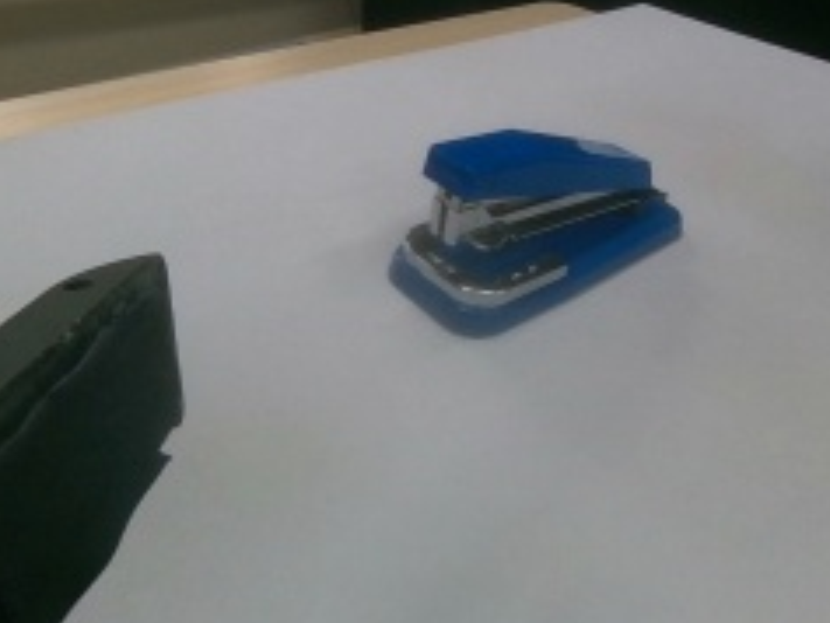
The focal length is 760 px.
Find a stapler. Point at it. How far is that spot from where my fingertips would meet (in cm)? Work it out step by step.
Where the fingertips would meet: at (516, 285), depth ≈ 11.4 cm
Stapler: at (551, 211), depth ≈ 30.2 cm
Ahead = object depth - fingertip depth = 30.2 - 11.4 = 18.8 cm
Right of the fingertips ≈ 3.0 cm
Down from the fingertips ≈ -1.7 cm
Distance = √(ahead² + right² + down²) = √(18.8² + 3.0² + (-1.7)²) = 19.1 cm
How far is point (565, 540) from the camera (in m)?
0.204
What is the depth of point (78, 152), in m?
0.362
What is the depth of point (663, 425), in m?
0.244
